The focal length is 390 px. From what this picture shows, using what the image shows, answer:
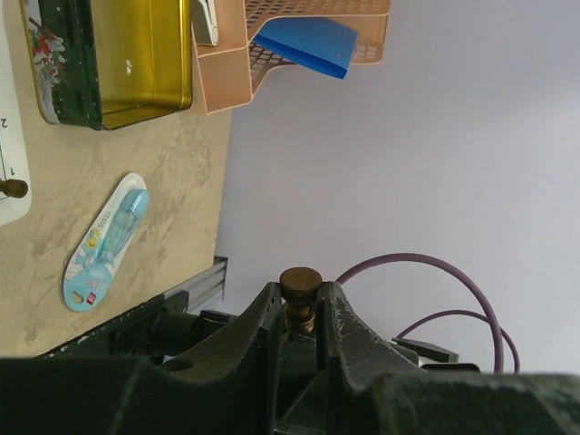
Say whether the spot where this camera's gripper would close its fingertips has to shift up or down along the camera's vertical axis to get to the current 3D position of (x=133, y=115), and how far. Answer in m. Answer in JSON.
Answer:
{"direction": "up", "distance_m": 0.129}

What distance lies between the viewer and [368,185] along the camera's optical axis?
78.6 centimetres

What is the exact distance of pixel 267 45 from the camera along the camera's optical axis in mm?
629

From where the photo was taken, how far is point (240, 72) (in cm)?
56.5

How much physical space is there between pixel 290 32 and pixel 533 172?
1.737ft

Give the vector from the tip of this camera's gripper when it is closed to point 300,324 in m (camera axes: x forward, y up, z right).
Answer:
(-0.005, -0.013, -0.002)

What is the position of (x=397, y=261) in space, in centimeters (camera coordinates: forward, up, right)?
(78.8, -9.1, 22.3)

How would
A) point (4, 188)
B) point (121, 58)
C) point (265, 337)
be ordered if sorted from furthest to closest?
point (121, 58) → point (4, 188) → point (265, 337)

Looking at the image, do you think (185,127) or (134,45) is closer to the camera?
(134,45)

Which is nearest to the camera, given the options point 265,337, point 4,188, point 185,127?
point 265,337

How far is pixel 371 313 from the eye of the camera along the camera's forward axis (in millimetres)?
809

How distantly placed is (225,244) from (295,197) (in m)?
0.186

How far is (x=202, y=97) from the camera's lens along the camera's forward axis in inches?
21.39

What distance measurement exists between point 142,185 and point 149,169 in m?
0.029

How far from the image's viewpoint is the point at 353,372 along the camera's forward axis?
2.74 inches

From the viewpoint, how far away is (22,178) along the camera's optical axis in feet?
1.097

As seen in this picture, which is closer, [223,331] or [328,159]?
[223,331]

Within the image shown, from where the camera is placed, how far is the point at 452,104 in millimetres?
739

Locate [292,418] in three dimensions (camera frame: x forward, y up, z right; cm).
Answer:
(19.9, -10.3, 0.1)

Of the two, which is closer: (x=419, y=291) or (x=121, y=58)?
(x=121, y=58)

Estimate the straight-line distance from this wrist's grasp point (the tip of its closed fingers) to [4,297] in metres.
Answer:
0.308

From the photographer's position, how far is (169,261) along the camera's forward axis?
619 mm

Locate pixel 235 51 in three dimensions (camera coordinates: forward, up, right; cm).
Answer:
(54.2, 22.7, -7.4)

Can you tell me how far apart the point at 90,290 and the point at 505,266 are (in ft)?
2.361

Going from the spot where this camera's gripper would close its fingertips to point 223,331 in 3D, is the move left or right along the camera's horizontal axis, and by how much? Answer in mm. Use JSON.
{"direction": "left", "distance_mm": 22}

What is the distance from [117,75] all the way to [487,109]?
64.4 cm

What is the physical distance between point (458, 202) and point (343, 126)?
277mm
